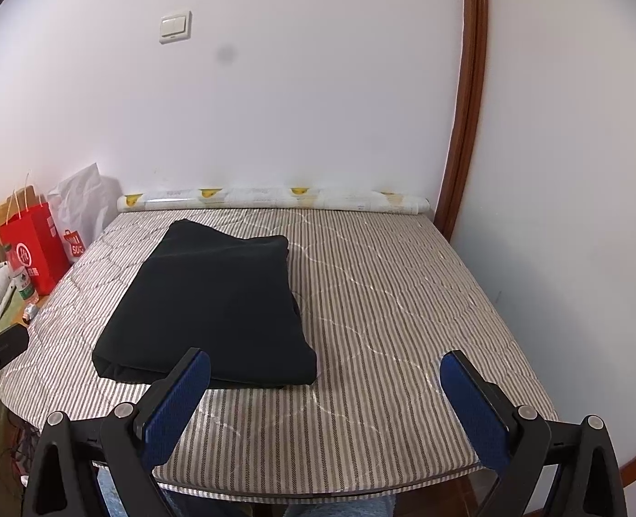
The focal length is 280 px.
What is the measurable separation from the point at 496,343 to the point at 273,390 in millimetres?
359

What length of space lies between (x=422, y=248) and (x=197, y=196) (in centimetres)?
58.0

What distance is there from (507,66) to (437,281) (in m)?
0.555

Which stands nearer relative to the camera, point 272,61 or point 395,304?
point 395,304

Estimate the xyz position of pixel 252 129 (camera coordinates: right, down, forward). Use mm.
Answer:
(-166, -329, 658)

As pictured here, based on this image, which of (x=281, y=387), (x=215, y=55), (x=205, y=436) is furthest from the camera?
(x=215, y=55)

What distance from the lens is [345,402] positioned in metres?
0.304

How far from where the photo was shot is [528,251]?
0.476 m

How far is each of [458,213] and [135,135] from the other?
95.7cm

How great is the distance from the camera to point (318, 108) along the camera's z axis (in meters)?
0.641

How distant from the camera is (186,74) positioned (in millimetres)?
553

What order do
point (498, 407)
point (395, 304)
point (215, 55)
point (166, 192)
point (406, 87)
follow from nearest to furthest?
point (498, 407) → point (395, 304) → point (215, 55) → point (406, 87) → point (166, 192)

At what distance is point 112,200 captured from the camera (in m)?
0.678

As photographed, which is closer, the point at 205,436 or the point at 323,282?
the point at 205,436

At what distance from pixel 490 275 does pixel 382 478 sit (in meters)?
0.563

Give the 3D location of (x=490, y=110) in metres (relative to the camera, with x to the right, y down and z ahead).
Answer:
(0.434, -0.382, 0.550)

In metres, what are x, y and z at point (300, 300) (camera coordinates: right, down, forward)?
(-0.028, 0.067, 0.447)

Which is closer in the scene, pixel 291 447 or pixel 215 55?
pixel 291 447

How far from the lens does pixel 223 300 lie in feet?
1.189

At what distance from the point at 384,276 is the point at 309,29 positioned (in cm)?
60.6

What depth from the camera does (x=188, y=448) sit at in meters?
0.238

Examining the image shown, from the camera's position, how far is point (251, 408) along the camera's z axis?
28.6 centimetres

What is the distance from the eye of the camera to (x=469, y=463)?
22.9cm
